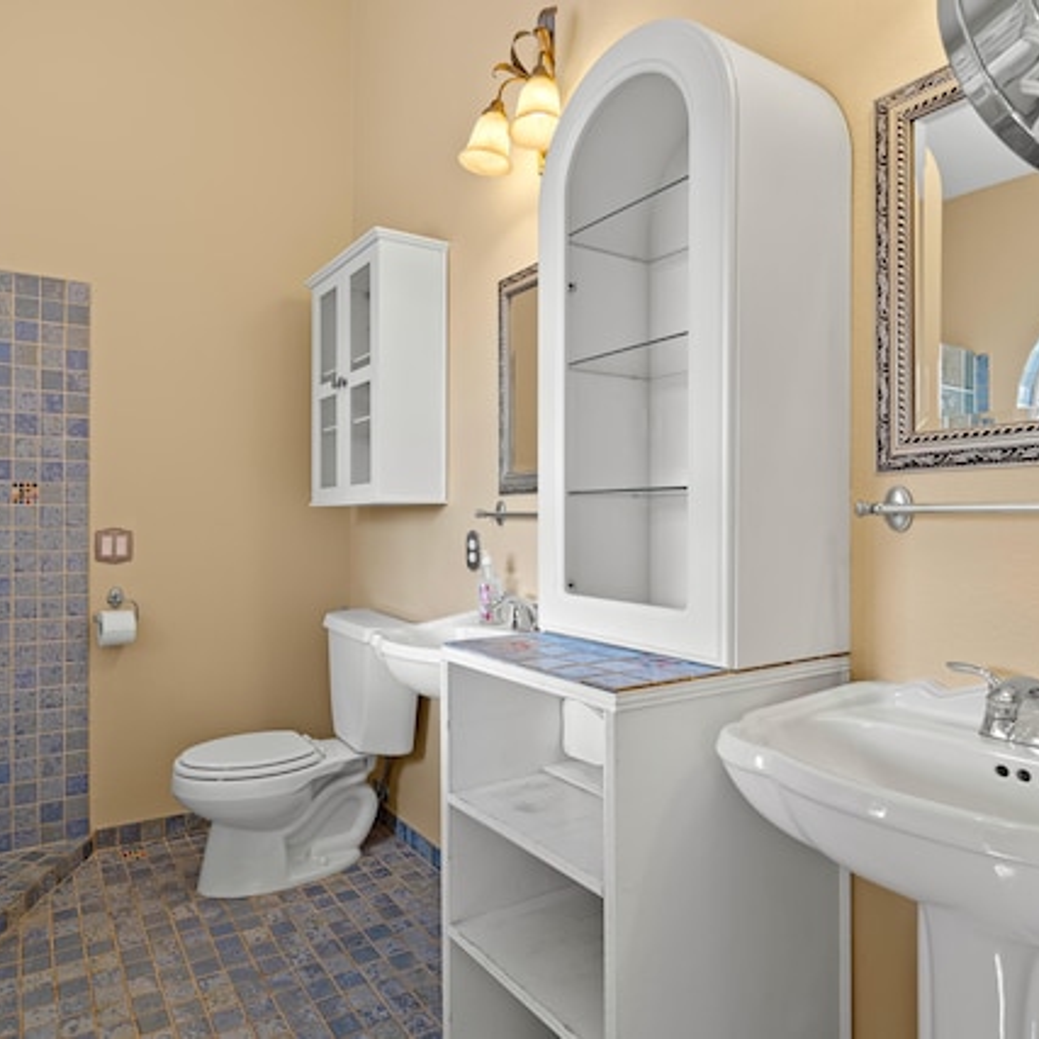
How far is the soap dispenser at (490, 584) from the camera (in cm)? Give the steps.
Edge pixels: (486, 552), (486, 624)
Physical size ≈ 19.7 cm
Size in pixels = 624 − 552 = 72 px
Focal length ≈ 770 px
Distance = focal length × physical size / size in pixels = 770 × 19.7 / 72 = 210.7 cm
